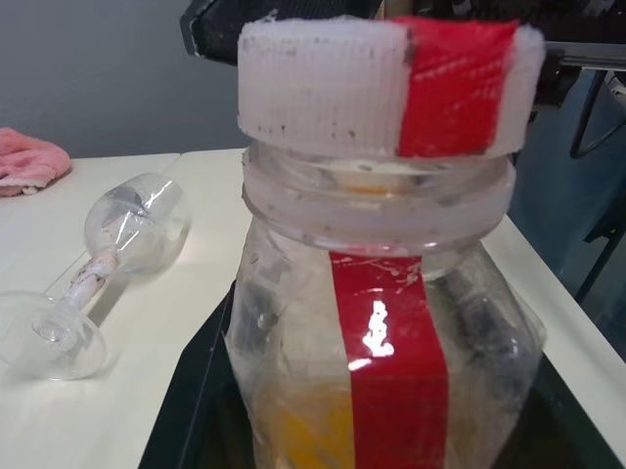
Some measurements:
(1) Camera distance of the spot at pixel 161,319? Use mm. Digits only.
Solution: 277
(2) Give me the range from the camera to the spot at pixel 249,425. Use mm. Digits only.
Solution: 65
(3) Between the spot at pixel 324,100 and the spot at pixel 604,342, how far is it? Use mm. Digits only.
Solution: 274
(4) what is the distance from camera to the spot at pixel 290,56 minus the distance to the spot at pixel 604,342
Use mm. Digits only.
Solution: -183
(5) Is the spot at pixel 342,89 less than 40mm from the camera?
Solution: Nope.
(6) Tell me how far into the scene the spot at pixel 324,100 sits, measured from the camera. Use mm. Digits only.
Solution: 62
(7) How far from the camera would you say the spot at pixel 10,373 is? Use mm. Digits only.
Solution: 239
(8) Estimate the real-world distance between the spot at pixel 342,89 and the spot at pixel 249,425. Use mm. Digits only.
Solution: 57
